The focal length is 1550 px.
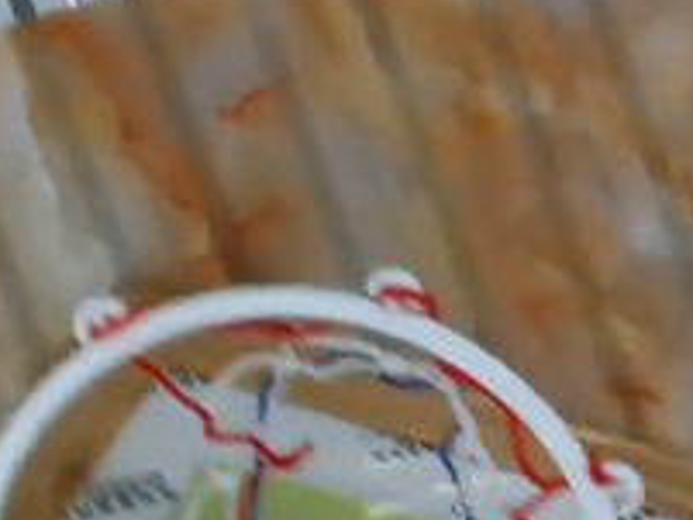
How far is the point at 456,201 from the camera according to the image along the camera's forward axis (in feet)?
1.899

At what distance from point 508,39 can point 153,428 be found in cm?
19.2

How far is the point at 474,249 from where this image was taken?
578 mm

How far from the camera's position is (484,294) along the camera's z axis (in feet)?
1.896

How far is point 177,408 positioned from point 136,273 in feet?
0.240

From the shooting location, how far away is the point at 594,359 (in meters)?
0.574

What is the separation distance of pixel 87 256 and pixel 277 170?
0.251ft

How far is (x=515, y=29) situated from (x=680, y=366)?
0.140 m

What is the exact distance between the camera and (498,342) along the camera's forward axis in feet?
1.894

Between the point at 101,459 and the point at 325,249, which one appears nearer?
the point at 101,459

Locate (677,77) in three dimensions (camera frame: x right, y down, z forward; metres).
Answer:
(0.122, -0.068, 0.570)

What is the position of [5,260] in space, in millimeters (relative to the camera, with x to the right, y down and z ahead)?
(-124, 1, 595)

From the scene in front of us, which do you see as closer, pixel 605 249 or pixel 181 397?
pixel 181 397

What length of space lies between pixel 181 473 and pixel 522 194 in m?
0.166

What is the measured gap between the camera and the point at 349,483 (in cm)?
52.0

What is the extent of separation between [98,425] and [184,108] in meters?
0.133

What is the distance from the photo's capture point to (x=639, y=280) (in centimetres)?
57.2

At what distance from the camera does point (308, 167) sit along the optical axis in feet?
1.916

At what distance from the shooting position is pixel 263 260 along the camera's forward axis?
58.6cm

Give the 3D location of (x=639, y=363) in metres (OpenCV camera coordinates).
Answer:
(0.109, 0.038, 0.572)

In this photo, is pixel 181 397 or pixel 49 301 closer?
pixel 181 397
